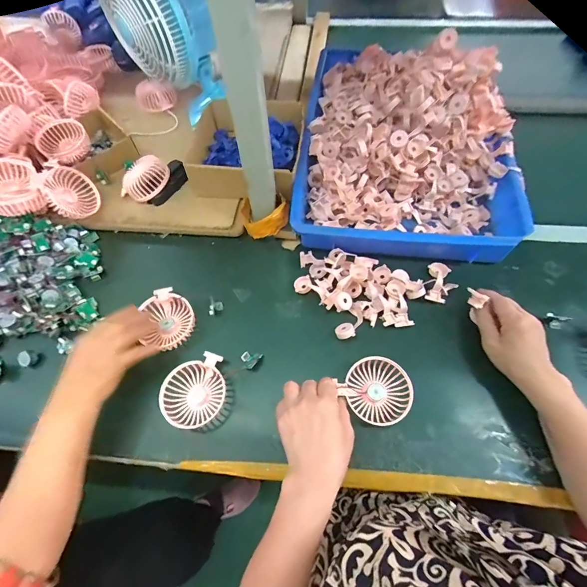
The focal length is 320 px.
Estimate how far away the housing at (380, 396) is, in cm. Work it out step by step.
Opposite edges: (353, 365), (405, 417)
Actual span ≈ 10.3 cm
Span in the image = √((405 - 353)² + (417 - 365)²) = 74 px
Distance from the camera = focal length · actual span / span in the image = 320 · 10.3 / 74 = 44.5 cm
